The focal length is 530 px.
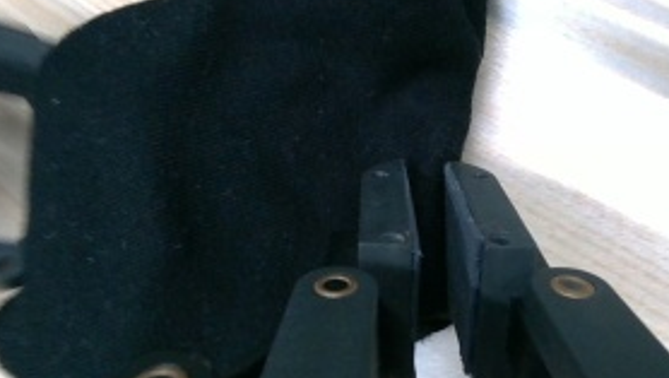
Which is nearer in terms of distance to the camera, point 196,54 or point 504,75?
point 196,54

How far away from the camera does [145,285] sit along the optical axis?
9.6 centimetres

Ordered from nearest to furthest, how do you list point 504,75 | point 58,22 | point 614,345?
point 614,345
point 504,75
point 58,22

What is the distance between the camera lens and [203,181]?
100mm

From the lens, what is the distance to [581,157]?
0.11 meters

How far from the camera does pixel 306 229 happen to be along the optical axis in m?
0.10

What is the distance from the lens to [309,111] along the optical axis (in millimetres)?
103

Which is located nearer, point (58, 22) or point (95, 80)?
point (95, 80)

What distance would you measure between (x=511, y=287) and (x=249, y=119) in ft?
0.19

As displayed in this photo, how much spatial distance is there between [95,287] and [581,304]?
0.08 metres

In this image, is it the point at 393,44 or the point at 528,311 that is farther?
the point at 393,44

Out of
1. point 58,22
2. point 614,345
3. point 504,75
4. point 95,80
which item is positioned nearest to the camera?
point 614,345

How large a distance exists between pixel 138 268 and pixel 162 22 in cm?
4.3

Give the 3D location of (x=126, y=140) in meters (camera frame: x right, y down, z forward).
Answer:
(-0.035, -0.008, 0.093)

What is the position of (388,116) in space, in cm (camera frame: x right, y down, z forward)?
(1.1, -1.5, 10.4)

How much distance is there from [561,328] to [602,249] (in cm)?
5.6

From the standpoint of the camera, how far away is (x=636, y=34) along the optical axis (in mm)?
107

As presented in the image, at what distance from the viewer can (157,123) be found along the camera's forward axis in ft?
0.31

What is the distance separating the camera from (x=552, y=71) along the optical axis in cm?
11.3

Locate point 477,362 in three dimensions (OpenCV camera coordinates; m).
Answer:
(0.021, 0.025, 0.075)

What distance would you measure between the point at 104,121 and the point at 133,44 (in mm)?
14

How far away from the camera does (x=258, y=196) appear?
103 millimetres
